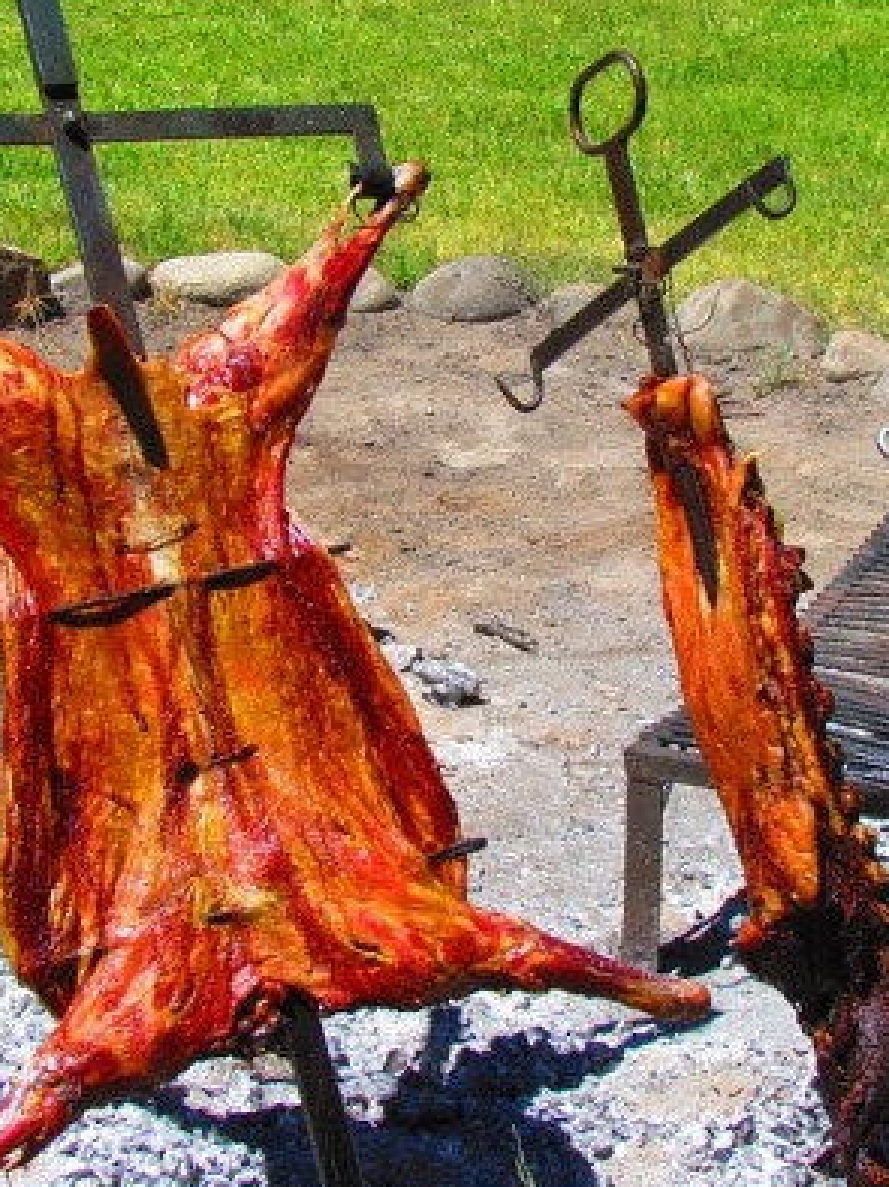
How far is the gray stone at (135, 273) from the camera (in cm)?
885.9
